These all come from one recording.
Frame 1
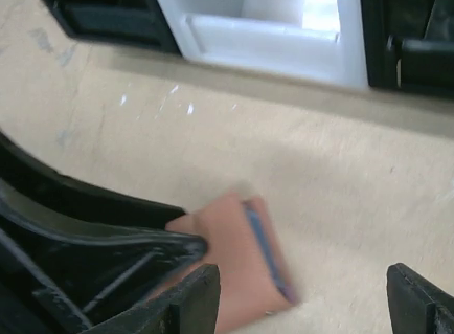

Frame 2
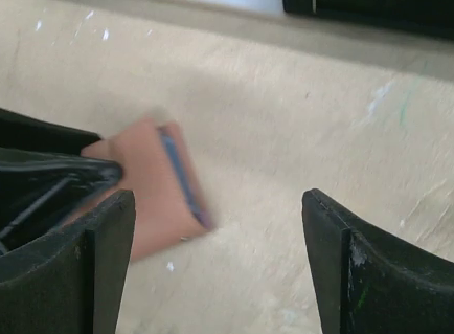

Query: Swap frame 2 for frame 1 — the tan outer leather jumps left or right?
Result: right
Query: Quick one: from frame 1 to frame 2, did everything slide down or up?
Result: up
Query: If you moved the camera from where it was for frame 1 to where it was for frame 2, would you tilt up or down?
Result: down
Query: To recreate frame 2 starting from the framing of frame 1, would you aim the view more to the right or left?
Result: right
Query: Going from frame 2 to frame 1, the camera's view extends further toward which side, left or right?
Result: left
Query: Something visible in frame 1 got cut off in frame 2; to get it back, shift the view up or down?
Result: up
